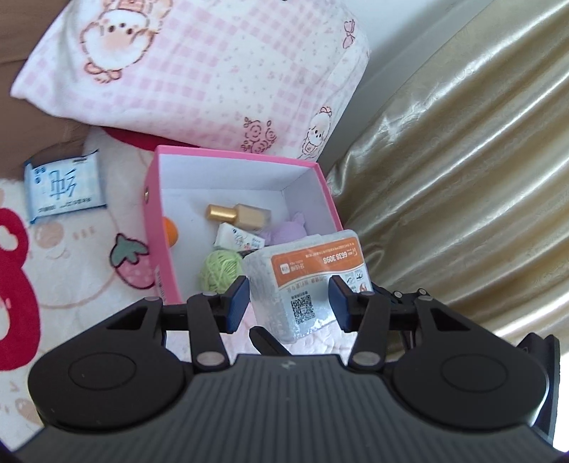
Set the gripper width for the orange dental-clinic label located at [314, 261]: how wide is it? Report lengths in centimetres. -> 1.7 cm
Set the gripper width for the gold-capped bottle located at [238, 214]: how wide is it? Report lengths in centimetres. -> 3.6 cm
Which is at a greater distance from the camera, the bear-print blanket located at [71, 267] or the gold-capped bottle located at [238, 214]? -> the gold-capped bottle
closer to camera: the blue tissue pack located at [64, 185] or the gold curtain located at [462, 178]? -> the blue tissue pack
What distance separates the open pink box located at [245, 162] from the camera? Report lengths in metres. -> 0.394 m
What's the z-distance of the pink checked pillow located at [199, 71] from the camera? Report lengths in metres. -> 0.338 m
